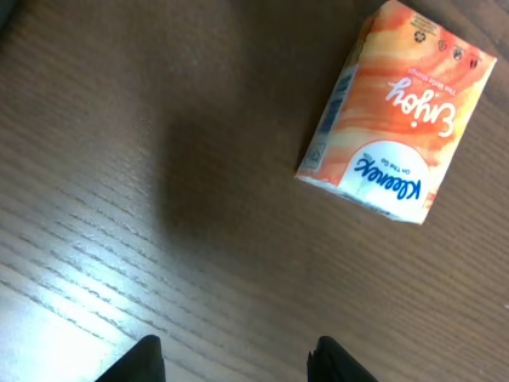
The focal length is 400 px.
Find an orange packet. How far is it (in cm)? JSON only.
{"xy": [415, 74], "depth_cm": 15.2}
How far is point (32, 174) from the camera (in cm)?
16.3
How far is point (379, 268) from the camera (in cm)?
19.2
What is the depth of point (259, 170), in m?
0.177
